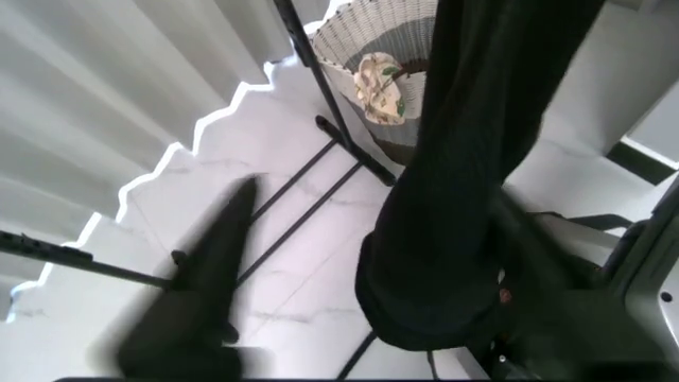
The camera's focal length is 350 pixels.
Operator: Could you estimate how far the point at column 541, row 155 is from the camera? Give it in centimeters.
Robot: The depth is 108.4 centimeters.
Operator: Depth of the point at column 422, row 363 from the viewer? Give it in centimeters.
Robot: Roughly 93.2 centimeters from the viewpoint.
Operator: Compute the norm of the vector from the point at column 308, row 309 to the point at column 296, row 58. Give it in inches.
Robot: roughly 41.4 inches
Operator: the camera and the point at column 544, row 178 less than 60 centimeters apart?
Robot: no
